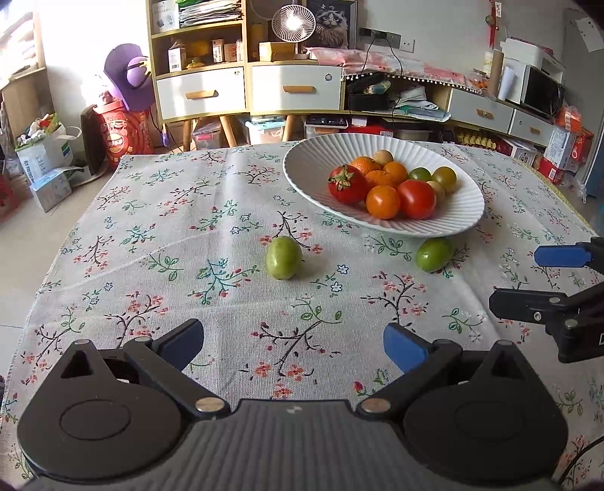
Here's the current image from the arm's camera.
* **gripper opening for the green fruit at 284,254:** 1.0 inches.
* **the red tomato at 418,196 vs the orange at 399,169 farther:** The orange.
